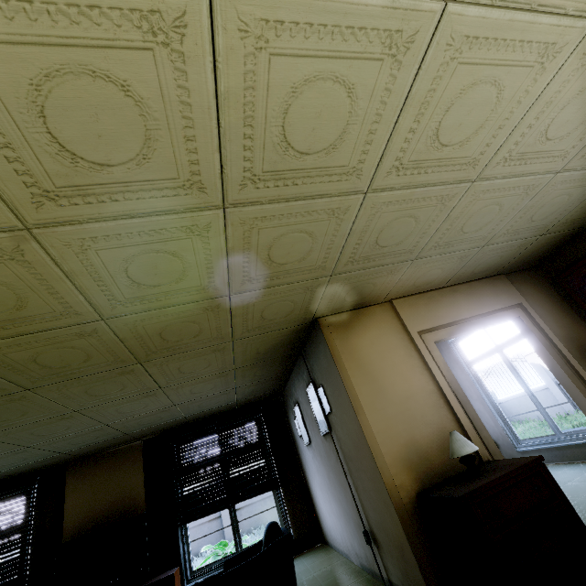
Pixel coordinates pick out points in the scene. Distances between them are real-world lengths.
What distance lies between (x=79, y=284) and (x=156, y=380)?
2.13m

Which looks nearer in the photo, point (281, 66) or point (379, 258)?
point (281, 66)

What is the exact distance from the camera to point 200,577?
509 cm

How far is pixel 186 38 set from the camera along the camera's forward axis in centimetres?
109

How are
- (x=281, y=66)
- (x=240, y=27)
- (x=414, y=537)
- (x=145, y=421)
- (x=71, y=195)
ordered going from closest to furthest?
(x=240, y=27) < (x=281, y=66) < (x=71, y=195) < (x=414, y=537) < (x=145, y=421)

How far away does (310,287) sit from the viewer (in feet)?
9.74

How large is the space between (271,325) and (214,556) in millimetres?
6709

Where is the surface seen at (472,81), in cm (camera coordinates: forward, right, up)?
(161, 99, 116)

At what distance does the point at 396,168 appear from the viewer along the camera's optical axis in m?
1.97

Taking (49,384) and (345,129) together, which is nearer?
(345,129)

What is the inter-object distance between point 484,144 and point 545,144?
2.13 ft

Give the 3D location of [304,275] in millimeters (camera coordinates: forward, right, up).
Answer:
(2727, 107, 166)

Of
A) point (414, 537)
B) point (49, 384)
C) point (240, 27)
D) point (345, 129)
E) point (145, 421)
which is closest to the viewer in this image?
point (240, 27)

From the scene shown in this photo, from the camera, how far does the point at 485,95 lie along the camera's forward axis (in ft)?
5.63

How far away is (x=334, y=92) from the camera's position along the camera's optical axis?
4.67ft

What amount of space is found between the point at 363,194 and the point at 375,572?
13.8ft

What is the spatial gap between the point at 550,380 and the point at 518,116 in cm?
1385

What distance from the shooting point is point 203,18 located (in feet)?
3.46

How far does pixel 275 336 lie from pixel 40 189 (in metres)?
2.75

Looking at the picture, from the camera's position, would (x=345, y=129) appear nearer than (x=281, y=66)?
No

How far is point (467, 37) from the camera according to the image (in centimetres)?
141

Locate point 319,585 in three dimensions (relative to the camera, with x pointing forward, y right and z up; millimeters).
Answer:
(3834, 341, -3828)

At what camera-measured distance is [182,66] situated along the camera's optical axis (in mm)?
1150
